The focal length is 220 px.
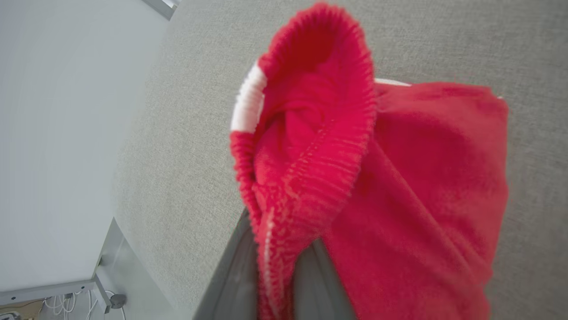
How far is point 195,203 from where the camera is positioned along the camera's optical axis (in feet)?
0.721

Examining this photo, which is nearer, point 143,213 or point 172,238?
point 172,238

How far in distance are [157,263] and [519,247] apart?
310 millimetres

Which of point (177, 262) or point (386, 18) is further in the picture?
point (177, 262)

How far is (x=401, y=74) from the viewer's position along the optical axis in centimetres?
13.5

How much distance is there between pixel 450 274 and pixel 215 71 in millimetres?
260

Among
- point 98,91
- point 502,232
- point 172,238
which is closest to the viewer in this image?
point 502,232

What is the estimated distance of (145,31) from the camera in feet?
2.375

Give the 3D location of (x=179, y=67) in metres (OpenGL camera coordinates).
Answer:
(-0.142, 0.128, -0.296)

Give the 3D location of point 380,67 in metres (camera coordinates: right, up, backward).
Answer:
(0.065, 0.062, -0.143)

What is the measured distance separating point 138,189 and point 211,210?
0.172 meters

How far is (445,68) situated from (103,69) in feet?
3.042

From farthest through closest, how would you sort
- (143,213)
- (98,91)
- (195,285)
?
1. (98,91)
2. (143,213)
3. (195,285)

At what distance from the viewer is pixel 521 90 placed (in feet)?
0.337

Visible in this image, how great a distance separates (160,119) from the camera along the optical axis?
29.5 centimetres

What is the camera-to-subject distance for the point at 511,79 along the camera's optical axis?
106 millimetres

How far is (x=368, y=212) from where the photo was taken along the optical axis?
11.5cm

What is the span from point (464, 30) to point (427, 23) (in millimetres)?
21

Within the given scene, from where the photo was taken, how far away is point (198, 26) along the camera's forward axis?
297mm

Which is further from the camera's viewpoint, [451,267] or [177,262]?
[177,262]

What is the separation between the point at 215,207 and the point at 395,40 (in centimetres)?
19.4

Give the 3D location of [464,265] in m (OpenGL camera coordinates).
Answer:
(0.084, -0.048, -0.097)

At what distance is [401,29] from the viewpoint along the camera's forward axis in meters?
0.143
